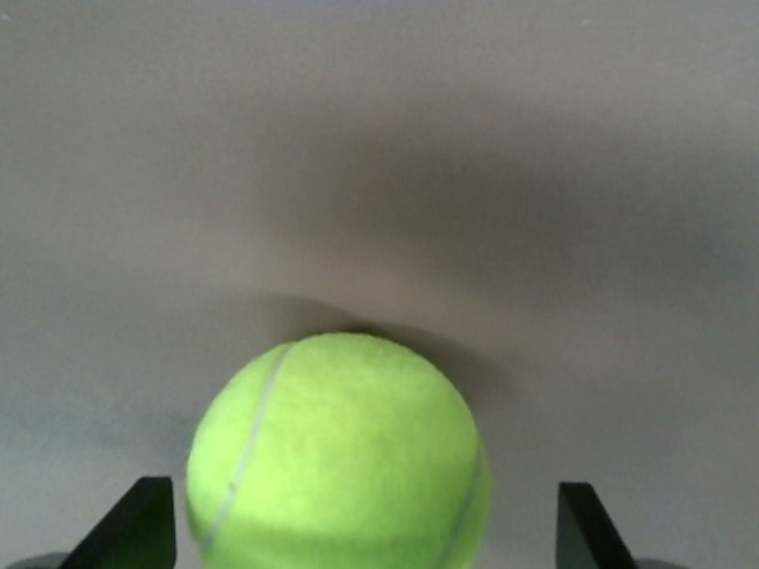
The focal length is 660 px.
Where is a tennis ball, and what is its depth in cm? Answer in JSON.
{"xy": [339, 483], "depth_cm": 12.3}
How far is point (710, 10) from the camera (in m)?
0.12
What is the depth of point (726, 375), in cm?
15.7
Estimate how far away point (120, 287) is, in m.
0.15
